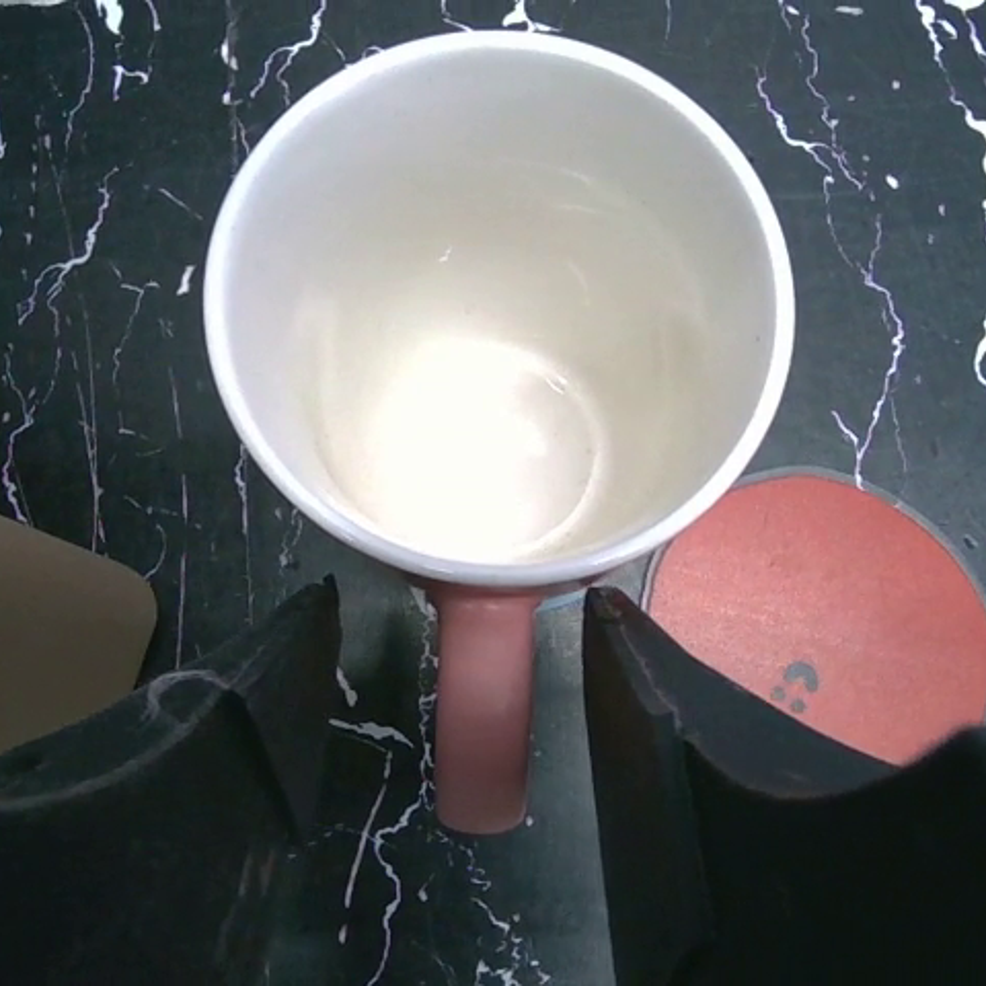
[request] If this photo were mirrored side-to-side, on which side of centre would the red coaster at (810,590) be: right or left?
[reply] Left
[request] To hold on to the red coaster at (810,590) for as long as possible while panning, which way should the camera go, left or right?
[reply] Right
